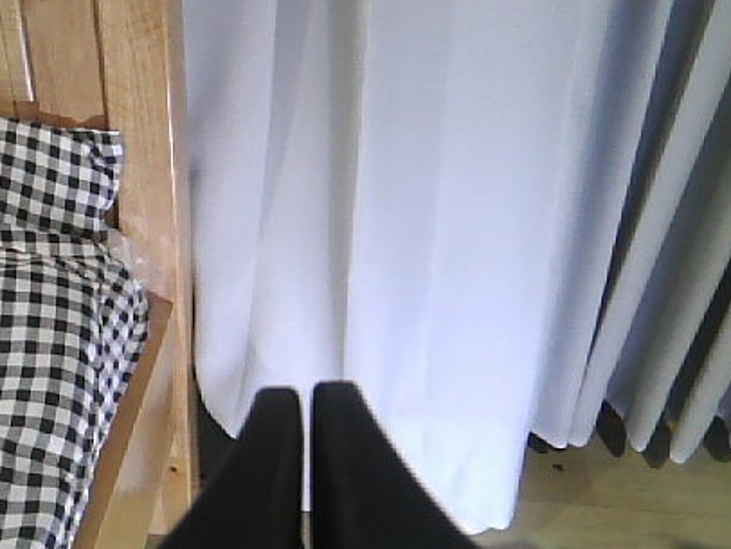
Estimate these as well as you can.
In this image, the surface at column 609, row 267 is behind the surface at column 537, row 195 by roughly 7.6 inches.
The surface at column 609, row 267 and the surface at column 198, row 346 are 20.4 inches apart.
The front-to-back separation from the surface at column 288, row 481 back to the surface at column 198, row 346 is 37.0 inches.
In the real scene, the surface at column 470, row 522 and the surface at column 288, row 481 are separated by 44.9 inches, point to point.
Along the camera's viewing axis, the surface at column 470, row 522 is 46.6 inches out.
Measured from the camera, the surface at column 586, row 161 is 41.1 inches away.
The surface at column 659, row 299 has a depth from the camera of 48.5 inches.
